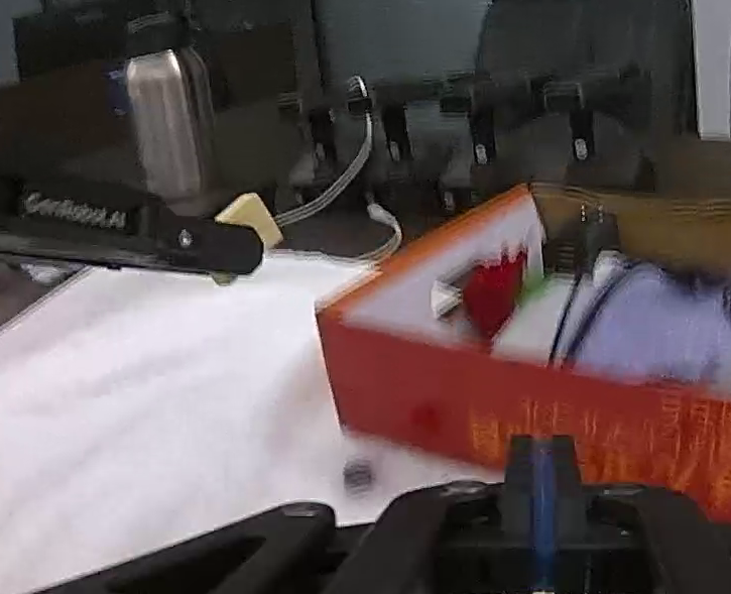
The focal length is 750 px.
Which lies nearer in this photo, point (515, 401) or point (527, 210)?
point (515, 401)

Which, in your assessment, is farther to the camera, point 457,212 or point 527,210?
point 457,212

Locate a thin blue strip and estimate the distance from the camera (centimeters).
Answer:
(545, 518), 9.7 centimeters

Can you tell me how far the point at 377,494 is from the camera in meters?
0.346

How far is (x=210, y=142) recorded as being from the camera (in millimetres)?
1085

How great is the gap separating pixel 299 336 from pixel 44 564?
24.1 cm

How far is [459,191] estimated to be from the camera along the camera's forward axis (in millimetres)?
730

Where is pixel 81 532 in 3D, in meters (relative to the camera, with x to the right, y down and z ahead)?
(-0.150, 0.117, 0.352)

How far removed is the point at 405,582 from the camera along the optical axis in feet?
0.249

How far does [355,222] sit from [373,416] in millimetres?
422

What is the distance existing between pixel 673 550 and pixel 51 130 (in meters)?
2.083

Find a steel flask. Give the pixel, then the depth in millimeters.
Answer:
[165, 131], 1042 millimeters

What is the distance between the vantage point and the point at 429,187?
75.3cm

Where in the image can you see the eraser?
(254, 217)

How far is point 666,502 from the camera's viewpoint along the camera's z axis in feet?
0.296

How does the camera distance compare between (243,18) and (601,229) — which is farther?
(243,18)

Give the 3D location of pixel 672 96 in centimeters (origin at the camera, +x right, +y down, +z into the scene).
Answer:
(60.3, -40.7, 137.7)

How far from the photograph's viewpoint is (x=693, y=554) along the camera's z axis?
0.075 metres

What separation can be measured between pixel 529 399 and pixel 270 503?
137 millimetres

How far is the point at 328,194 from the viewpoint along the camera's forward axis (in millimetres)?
821
